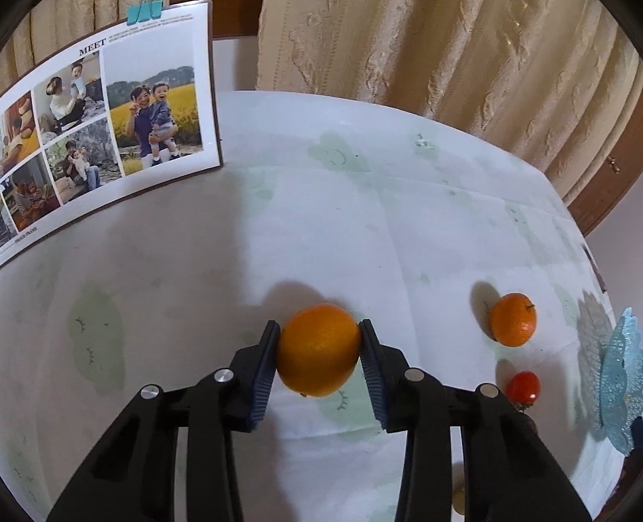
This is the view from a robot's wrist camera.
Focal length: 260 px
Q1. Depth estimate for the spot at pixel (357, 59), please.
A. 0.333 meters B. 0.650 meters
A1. A

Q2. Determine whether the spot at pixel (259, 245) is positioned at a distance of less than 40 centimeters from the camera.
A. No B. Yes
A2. B

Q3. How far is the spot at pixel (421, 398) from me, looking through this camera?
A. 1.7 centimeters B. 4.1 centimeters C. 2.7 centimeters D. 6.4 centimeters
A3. D

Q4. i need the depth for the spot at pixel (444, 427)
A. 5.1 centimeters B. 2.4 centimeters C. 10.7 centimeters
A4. A

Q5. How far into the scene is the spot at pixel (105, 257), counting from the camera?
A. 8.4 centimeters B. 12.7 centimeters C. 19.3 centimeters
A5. B

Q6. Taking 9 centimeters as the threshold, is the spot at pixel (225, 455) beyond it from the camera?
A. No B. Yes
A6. A

